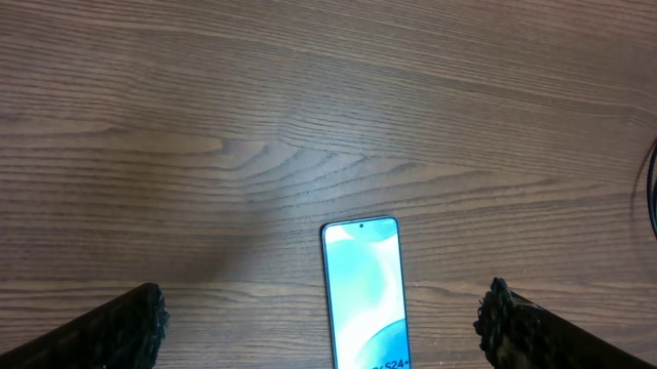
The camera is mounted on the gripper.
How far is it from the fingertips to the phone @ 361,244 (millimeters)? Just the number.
217
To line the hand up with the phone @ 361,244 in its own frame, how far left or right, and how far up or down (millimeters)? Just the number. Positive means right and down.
[31, 114]
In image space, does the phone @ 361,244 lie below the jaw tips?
no
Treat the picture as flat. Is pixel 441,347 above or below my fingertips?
below
